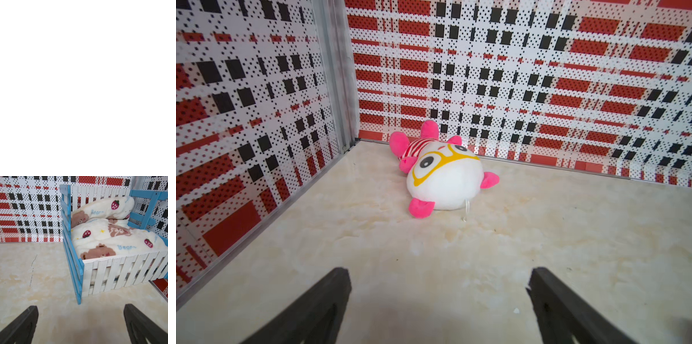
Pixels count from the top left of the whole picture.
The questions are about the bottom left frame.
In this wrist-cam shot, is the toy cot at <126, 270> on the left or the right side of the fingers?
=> Right.
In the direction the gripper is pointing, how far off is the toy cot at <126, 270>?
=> 124 mm.
